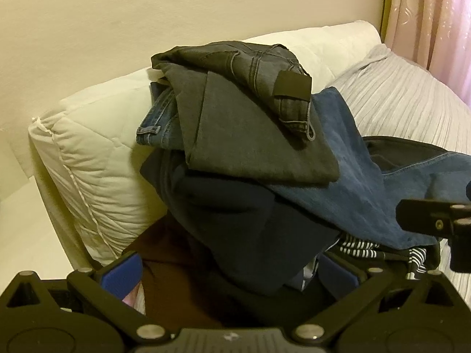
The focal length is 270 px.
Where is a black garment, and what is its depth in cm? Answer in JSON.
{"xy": [260, 239], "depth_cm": 33.0}
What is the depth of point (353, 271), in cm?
9.8
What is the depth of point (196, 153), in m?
0.29
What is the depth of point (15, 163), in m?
0.43
